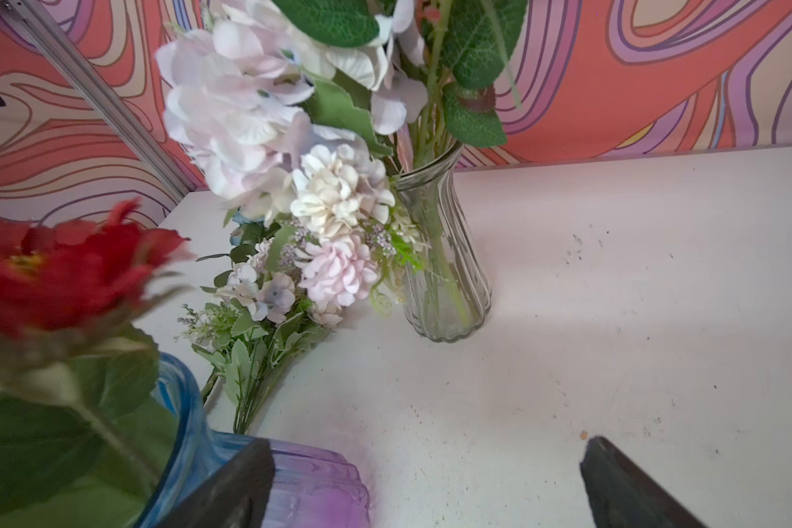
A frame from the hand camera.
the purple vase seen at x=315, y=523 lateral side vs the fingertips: left
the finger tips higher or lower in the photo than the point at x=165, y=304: lower
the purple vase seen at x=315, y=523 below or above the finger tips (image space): below
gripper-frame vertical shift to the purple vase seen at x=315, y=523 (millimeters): down: 160
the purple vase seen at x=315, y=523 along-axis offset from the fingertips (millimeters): 66
